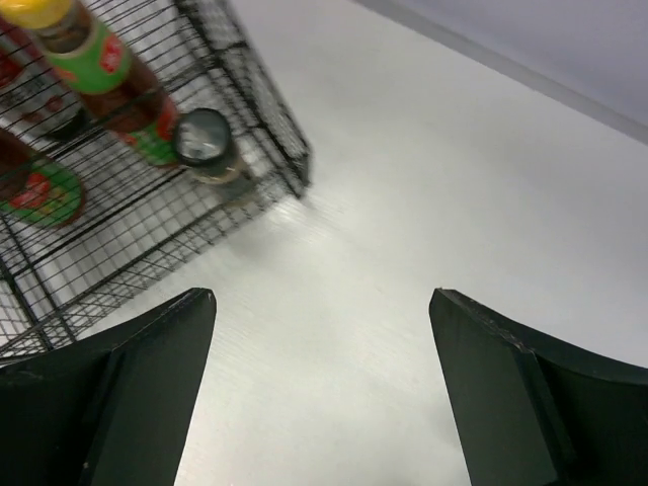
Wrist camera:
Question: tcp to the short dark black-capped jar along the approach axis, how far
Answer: 124mm

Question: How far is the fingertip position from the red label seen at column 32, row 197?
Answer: 245mm

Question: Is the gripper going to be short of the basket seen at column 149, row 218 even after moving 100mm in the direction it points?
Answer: yes

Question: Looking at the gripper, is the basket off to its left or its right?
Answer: left

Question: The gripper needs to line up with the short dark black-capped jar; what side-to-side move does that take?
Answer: 72mm to the left

